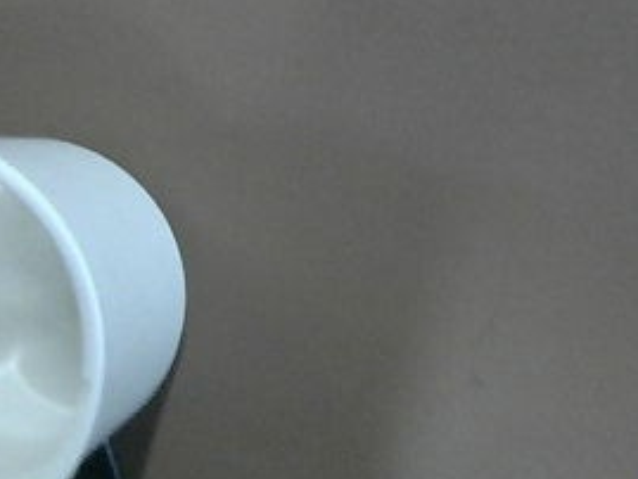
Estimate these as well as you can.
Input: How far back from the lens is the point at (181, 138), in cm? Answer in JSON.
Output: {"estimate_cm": 32.1}
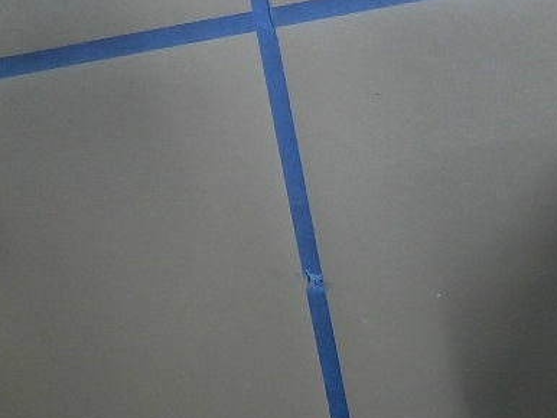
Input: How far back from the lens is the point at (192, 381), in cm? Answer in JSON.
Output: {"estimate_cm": 34.4}
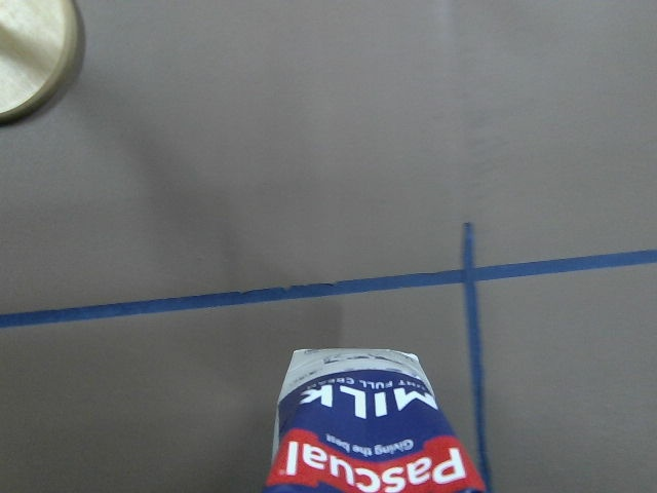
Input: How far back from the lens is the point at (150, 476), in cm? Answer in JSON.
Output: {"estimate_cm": 34.8}
